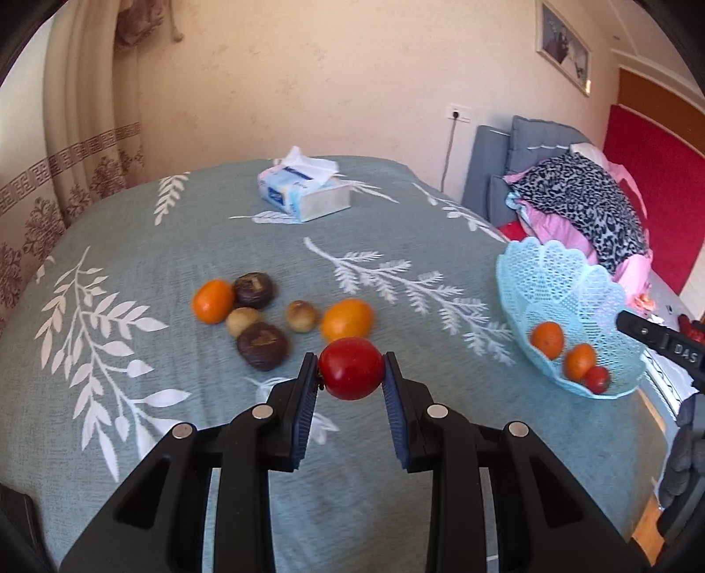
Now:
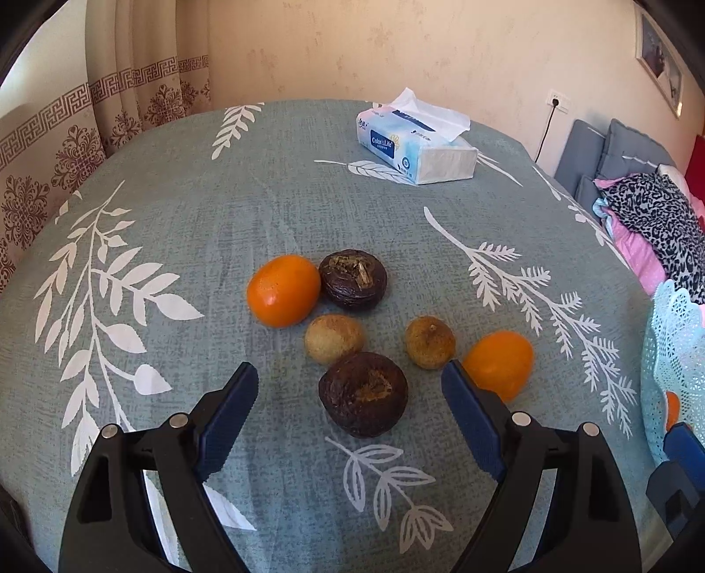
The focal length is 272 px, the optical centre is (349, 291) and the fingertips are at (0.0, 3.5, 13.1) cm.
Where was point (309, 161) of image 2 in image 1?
[226, 218]
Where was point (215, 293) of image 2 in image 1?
[174, 312]
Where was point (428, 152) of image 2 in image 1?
[306, 197]
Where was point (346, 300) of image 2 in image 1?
[249, 301]
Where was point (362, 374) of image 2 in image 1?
[256, 332]
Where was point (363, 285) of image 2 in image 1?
[257, 290]
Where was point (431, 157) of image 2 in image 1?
[309, 200]
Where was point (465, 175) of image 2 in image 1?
[343, 206]
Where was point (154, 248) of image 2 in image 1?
[128, 292]
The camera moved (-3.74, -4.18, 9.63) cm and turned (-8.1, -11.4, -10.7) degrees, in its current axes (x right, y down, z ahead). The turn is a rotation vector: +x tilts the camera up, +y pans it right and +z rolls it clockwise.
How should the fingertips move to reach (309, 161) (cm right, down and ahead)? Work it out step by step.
In image 1: (226, 218)
Lens distortion: too large to triangulate
Estimated depth ≈ 26.7 cm
Right of the camera ≈ -4.3 cm
Down from the camera ≈ -14.0 cm
Offset = (right, down, depth) - fingertips = (-4.3, -14.0, 26.7) - (0.0, 3.5, 13.1) = (-4.3, -17.5, 13.6) cm
Between the fingers? no
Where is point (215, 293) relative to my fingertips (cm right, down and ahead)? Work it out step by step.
In image 1: (174, 312)
Lens distortion: significant, but it mostly cancels in the depth
With the camera's turn undone = (174, 312) rotated by (8.1, 11.4, 10.7) degrees = (244, 248)
Parallax in y = 248 - 293 = -45 px
Pixels from centre = 248 - 291 = -43 px
Depth = (focal length · move down - pixels from centre · move ahead) / parallax = (272 · (-4.18) - (-43) · 9.63) / (-45) = (-1136.96 - (-414.09)) / (-45) = -722.87 / (-45) = 16.1 cm
Right of the camera ≈ -8.7 cm
Down from the camera ≈ 0.1 cm
Offset = (right, down, depth) - fingertips = (-8.7, 0.1, 16.1) - (0.0, 3.5, 13.1) = (-8.7, -3.4, 3.0) cm
Between the fingers? no
